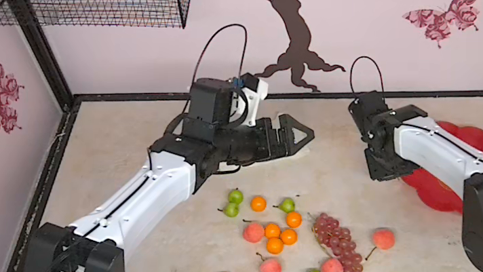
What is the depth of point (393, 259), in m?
0.960
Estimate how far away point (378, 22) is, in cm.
113.7
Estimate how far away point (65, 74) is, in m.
1.221
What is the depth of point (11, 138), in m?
1.039
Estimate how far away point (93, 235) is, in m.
0.495
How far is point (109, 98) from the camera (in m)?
1.265
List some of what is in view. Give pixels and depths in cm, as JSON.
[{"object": "pink fake peach", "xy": [270, 268], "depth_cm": 90.6}, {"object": "pink fake peach", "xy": [382, 239], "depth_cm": 94.5}]
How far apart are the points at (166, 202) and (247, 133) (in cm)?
21.6
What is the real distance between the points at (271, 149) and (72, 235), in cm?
34.1
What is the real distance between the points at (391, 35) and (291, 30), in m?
0.238
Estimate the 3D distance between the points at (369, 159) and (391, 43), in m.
0.359
